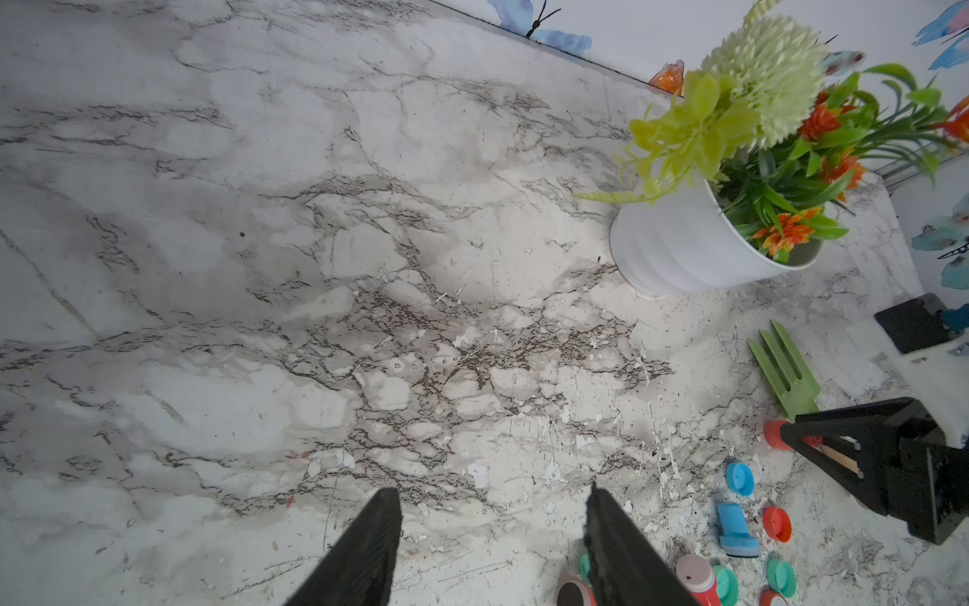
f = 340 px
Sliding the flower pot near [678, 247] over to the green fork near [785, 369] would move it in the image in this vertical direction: down.
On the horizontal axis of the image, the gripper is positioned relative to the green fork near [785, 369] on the left.
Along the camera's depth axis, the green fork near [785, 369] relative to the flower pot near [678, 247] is farther.
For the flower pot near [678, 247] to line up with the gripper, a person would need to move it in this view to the left.
